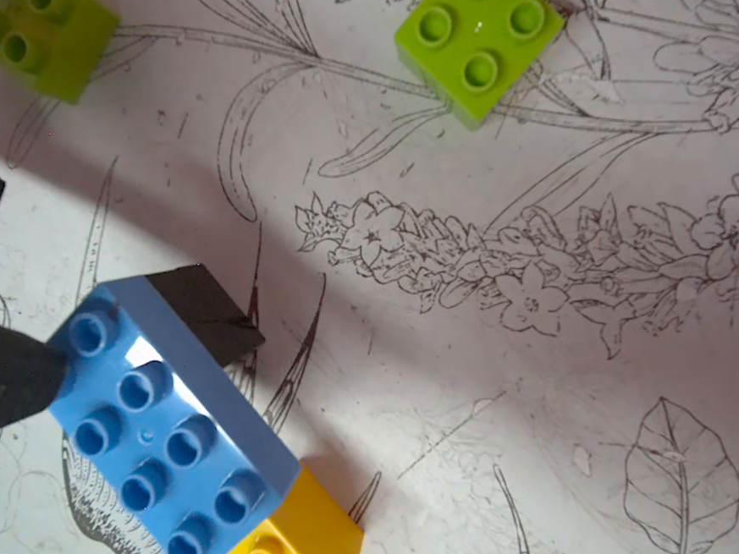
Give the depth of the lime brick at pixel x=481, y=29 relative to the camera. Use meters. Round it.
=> around 0.15 meters
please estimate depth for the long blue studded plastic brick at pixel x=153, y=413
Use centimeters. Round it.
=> around 13 centimeters
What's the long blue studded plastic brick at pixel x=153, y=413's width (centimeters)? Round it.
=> around 4 centimeters
